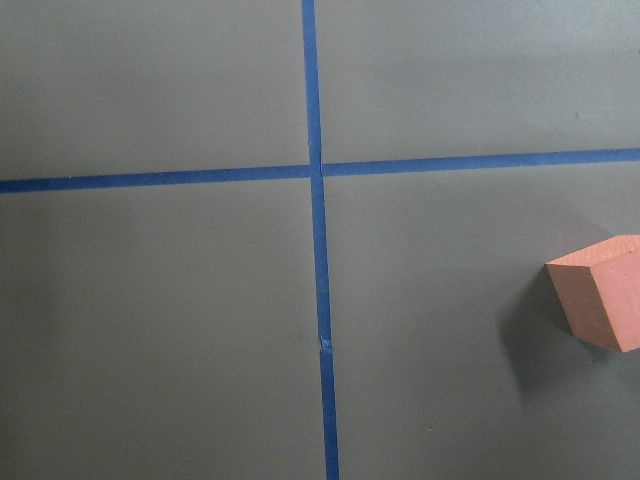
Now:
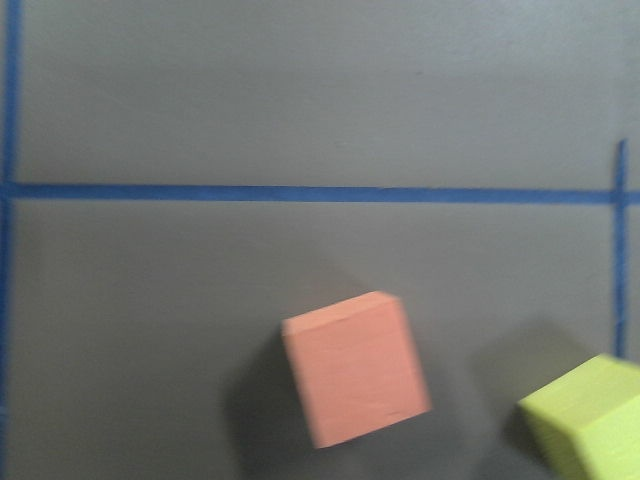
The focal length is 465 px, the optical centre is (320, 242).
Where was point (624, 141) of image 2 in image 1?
out of view
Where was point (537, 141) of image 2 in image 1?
out of view
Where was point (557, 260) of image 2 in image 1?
out of view
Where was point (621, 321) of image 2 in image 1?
out of view
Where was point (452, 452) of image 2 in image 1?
out of view
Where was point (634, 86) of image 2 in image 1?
out of view
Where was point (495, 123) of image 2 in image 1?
out of view
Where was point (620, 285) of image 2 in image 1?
out of view
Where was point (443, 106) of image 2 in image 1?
out of view
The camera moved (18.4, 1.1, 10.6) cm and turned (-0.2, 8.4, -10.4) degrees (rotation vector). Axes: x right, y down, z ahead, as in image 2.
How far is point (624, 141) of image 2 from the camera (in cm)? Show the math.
In image 1: out of view, so can't triangulate
Depth ≈ 31.3 cm
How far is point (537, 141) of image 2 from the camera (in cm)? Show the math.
In image 1: out of view, so can't triangulate
Depth ≈ 30.4 cm
